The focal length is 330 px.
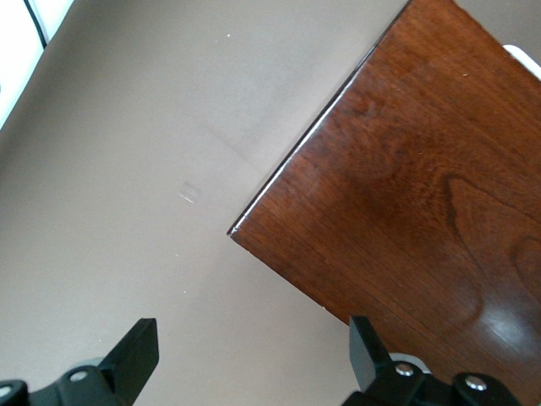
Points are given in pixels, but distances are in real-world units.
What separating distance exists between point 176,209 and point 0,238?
0.30 m

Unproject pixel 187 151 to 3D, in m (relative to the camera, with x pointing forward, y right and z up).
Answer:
(0.486, -0.128, 0.082)

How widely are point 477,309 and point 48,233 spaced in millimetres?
597

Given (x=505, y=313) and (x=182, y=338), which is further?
(x=182, y=338)

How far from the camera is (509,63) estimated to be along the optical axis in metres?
0.25

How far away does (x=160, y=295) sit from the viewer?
1.768ft

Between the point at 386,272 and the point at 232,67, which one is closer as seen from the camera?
the point at 386,272

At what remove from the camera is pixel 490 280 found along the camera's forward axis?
28.9cm

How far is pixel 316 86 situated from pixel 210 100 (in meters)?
0.15

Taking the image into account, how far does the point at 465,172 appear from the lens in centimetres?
27.0

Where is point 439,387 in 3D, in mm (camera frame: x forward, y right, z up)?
(103, 53, -58)

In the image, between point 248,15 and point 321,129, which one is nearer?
point 321,129

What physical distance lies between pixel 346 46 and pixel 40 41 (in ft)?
1.37

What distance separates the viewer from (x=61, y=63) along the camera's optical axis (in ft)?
1.54

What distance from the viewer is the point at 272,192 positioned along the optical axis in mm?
281

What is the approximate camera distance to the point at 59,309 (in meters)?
0.55

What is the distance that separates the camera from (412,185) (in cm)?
27.5
